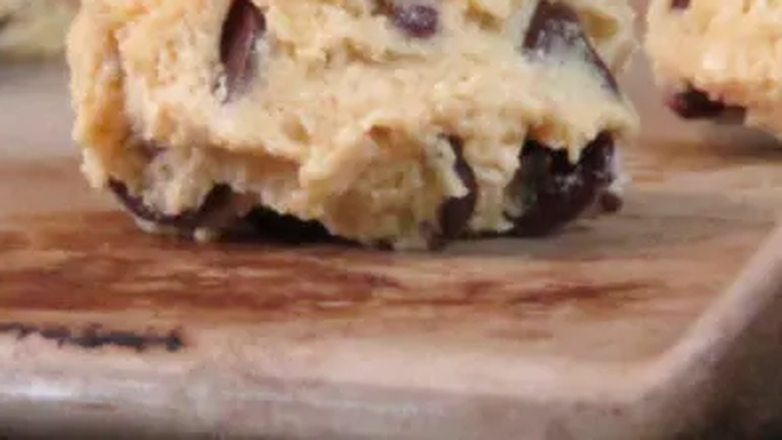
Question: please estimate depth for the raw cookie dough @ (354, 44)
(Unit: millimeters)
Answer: about 223 mm

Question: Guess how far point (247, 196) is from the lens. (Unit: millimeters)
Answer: about 223 mm

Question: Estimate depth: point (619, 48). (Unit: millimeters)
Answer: about 232 mm

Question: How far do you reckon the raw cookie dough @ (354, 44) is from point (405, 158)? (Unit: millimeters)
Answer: about 8 mm

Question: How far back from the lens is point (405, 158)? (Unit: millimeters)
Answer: about 222 mm

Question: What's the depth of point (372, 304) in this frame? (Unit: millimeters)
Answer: about 204 mm

